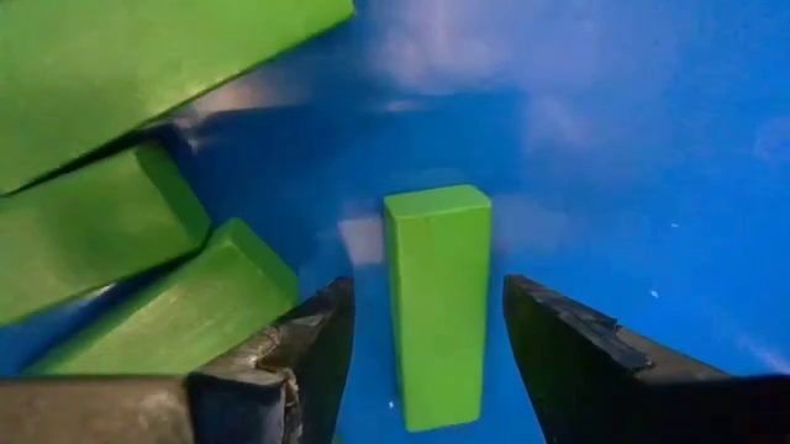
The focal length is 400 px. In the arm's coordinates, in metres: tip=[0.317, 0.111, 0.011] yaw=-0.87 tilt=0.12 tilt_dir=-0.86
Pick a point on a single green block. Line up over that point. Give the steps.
Single green block: pixel (435, 296)
Where the gripper would land: (434, 295)
Gap right in the image ≈ -0.001 m
Gap up in the image ≈ 0.003 m
Image right, in the arm's axes = (cos(yaw), sin(yaw)) = (cos(-0.87), sin(-0.87)) = (0.645, -0.764)
Image up, in the arm's axes = (-sin(yaw), cos(yaw)) = (0.764, 0.645)
Move = gap right × image right + gap up × image up = -0.001 × (0.645, -0.764) + 0.003 × (0.764, 0.645) = (0.002, 0.003) m
New position = tip + move = (0.317, 0.111) + (0.002, 0.003) = (0.319, 0.114) m
Length of the move = √(0.002² + 0.003²) = 0.004 m
Lined up already (within 0.02 m)? 0.004 < 0.02, so yes
